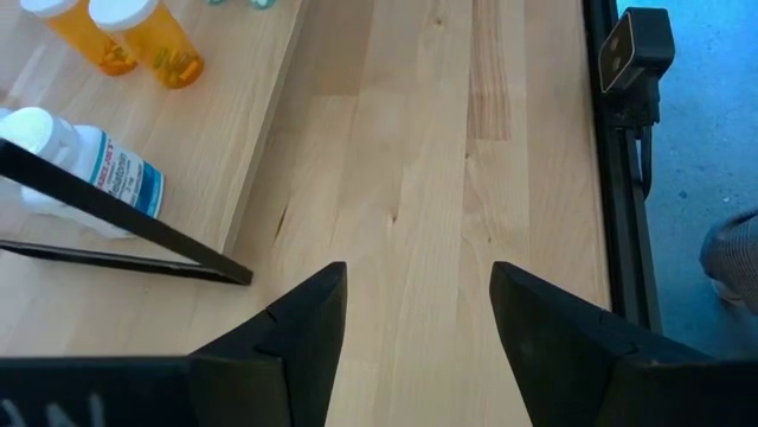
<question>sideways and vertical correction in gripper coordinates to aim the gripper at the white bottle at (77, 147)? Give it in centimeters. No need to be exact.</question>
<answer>Left 17 cm; up 2 cm</answer>
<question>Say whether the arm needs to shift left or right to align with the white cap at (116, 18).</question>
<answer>Left</answer>
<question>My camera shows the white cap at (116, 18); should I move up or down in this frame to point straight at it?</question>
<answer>Up</answer>
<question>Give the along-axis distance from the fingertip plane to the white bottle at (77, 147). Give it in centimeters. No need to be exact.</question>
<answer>11 cm</answer>
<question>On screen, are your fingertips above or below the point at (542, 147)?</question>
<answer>Below</answer>
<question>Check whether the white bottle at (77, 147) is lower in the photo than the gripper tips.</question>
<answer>No</answer>
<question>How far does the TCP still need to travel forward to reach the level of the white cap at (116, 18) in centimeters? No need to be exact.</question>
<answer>18 cm</answer>
